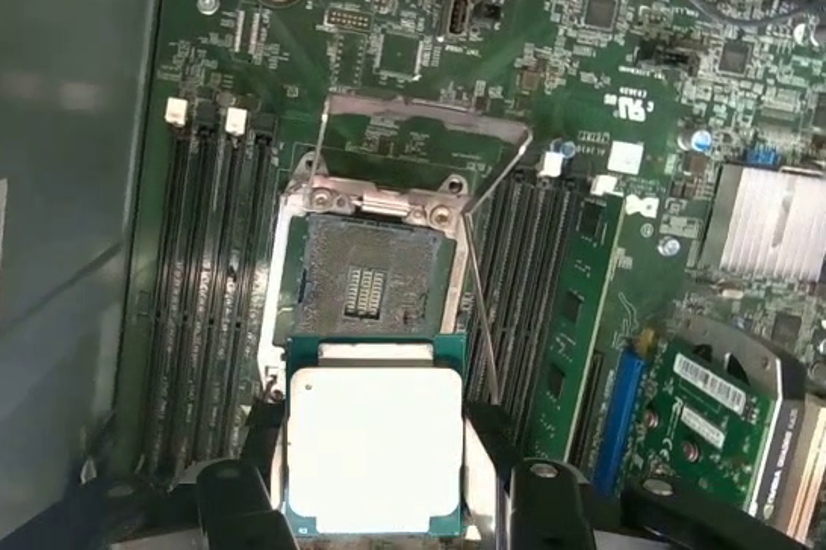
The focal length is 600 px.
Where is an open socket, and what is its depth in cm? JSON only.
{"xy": [371, 277], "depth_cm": 23.6}
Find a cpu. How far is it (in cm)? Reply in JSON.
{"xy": [377, 448], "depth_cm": 14.8}
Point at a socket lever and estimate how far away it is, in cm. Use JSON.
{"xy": [481, 307], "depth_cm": 24.1}
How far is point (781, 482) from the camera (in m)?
0.185
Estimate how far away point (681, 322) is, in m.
0.252
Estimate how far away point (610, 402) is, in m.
0.255
